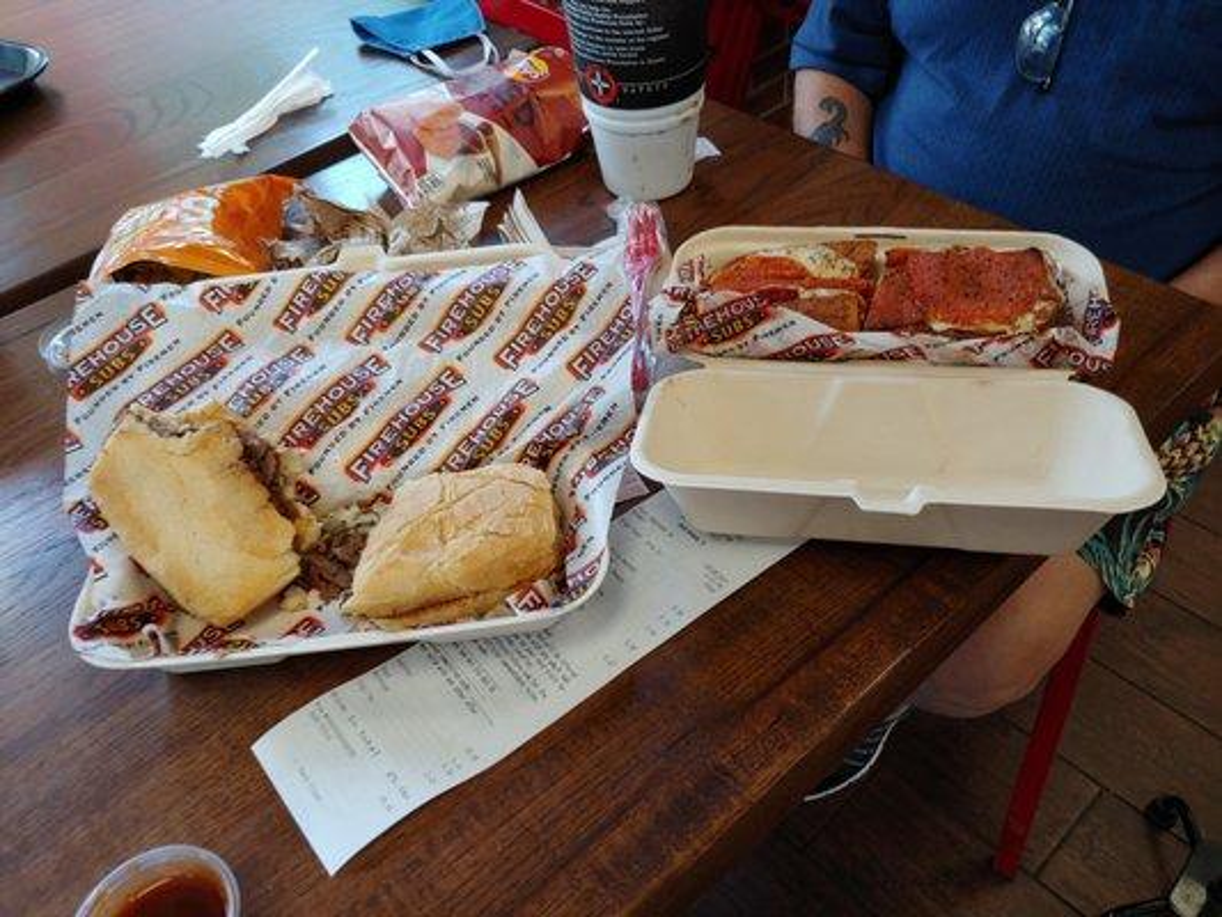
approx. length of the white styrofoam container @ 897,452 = 291 millimetres
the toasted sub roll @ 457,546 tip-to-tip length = 123 millimetres
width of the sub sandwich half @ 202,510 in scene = 96 millimetres
